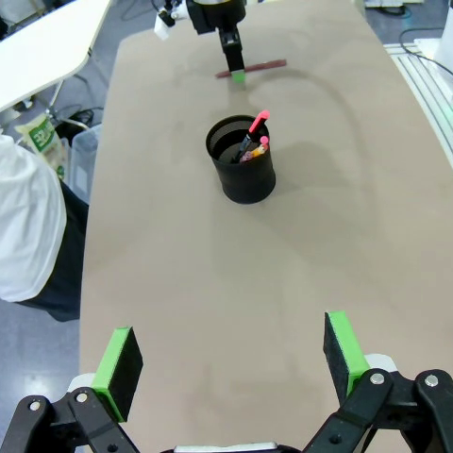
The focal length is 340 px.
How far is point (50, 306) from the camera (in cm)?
72.9
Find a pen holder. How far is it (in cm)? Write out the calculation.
Pixel: (248, 181)
Edge pixels: (225, 118), (259, 201)
Size in the image = sqrt((259 - 225)^2 + (201 - 118)^2) = 90 px
Actual size ≈ 12.7 cm
Depth = focal length * actual size / size in the image = 340 * 12.7 / 90 = 48.0 cm
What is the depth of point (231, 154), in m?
0.488
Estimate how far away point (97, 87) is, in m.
2.287
